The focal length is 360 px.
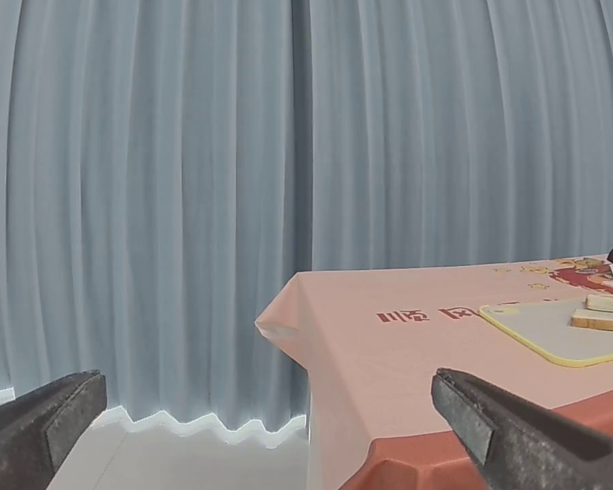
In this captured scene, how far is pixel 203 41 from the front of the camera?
3.701 ft

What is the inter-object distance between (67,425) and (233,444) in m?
1.403

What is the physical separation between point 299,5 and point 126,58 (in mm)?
700

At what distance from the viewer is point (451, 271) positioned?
0.758m

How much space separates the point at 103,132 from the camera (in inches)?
45.26

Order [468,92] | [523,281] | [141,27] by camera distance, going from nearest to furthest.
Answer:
[523,281]
[141,27]
[468,92]

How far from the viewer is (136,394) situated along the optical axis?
1.286m

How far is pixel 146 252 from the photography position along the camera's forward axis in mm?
1234

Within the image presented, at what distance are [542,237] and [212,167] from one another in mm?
1356

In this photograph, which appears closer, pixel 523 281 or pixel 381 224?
pixel 523 281

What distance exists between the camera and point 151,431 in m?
1.263

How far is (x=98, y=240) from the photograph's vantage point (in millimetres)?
1195

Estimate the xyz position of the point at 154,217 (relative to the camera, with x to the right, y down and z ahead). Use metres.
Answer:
(-0.564, -0.096, 1.224)

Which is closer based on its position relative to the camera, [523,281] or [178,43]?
[523,281]

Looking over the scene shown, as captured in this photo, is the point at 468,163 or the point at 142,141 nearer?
the point at 142,141

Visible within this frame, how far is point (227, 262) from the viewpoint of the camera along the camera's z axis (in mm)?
1220

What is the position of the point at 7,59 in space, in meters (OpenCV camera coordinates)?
(-1.239, -0.759, 1.010)

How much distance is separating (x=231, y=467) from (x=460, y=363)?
1123 millimetres

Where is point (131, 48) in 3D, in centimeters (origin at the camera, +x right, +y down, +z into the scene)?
(-64.3, -73.3, 107.8)

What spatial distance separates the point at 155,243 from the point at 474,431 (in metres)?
1.304

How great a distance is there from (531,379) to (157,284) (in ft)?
4.054

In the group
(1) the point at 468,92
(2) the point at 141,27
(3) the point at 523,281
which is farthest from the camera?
(1) the point at 468,92

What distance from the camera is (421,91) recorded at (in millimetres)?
1226
